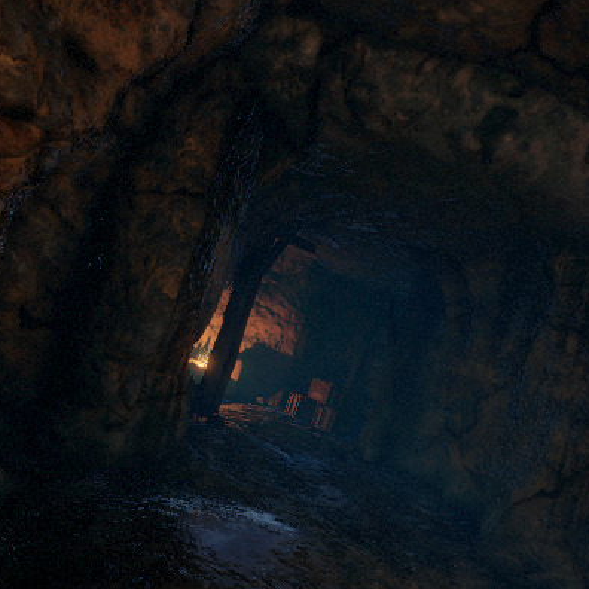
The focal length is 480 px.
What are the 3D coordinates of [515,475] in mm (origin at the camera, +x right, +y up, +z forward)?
(3198, -2661, 7251)

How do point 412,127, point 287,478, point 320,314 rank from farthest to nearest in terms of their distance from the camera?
1. point 320,314
2. point 287,478
3. point 412,127

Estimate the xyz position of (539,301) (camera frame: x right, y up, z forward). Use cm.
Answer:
(383, -12, 795)

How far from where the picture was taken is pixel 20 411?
4.54 metres

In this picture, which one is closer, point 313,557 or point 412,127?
point 313,557

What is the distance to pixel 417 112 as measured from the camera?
5544mm

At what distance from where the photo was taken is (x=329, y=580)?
3.73 meters

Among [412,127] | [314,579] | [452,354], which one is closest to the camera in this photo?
[314,579]

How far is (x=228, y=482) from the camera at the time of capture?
5528 mm

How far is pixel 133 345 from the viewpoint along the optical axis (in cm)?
490

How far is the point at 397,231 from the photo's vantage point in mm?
9090

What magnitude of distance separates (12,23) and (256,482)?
526cm

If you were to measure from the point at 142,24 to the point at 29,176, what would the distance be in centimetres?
162

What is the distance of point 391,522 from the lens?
6.54 meters

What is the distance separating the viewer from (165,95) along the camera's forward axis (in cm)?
507

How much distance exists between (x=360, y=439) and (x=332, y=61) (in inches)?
373

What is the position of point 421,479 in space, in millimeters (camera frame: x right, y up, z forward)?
(2654, -3951, 10325)

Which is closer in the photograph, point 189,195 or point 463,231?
point 189,195

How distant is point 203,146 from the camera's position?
5188 mm

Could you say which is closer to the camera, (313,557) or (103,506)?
(103,506)

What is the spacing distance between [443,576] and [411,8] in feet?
18.6

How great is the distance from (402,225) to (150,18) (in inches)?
228

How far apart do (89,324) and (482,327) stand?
6.92 meters
